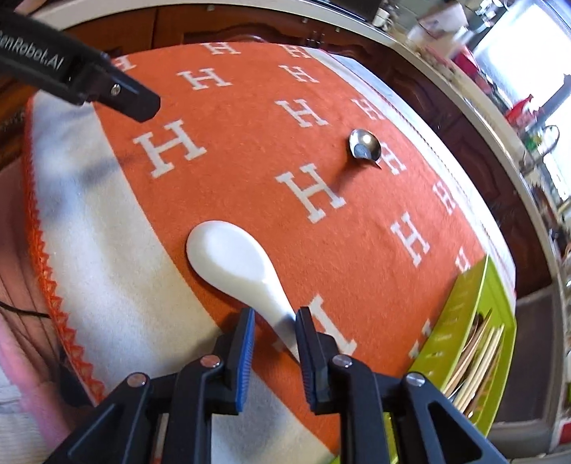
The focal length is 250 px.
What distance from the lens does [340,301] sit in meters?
0.16

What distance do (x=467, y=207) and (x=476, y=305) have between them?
0.27 meters

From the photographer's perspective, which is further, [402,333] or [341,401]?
[402,333]

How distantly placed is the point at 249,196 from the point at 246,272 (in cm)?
6.2

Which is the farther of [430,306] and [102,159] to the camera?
[430,306]

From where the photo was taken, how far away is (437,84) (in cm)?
61.4

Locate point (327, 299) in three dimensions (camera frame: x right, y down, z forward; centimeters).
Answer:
(2.8, 4.4, 15.2)

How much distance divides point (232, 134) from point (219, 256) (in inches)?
4.47

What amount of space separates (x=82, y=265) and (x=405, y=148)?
384 millimetres

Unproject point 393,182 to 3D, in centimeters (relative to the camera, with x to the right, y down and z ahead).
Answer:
(12.0, -5.7, 25.1)

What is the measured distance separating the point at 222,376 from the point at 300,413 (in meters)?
0.07

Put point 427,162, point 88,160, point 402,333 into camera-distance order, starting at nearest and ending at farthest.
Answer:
point 88,160, point 402,333, point 427,162

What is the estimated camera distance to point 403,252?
205 millimetres

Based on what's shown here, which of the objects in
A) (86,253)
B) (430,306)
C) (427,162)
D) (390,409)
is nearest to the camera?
(390,409)

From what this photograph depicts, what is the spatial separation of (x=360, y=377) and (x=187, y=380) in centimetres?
5.5

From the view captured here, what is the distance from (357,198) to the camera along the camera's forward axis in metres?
0.21

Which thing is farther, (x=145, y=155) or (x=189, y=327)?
(x=145, y=155)

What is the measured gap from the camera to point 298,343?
0.328 feet

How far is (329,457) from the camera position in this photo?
10.1 cm

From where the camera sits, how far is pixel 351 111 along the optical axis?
0.30 meters

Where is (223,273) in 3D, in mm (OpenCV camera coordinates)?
(-32, 21, 122)

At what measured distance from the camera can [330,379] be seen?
7.1 cm

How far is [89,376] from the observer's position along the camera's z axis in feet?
0.25
